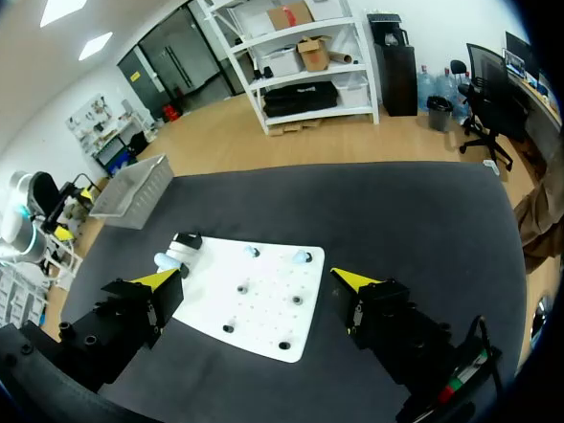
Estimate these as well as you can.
Give me the range from the camera to pixel [207, 119]. Tell me briefly. -> Somewhere near 3.01 m.
I'm trying to tell which is farther from the camera, pixel [128, 113] or pixel [408, 245]. Tell me briefly. -> Pixel [128, 113] sits farther back.
Could you check if the board seen at [262, 317] is closer to the camera than 0.2 m? Answer None if you can't see it. -> no
